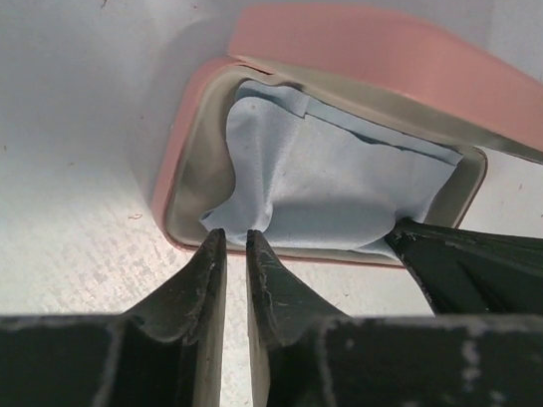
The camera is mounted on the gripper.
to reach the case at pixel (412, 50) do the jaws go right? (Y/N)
Y

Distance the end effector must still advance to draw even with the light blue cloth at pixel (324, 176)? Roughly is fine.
roughly 0.04 meters

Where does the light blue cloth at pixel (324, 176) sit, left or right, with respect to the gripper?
right

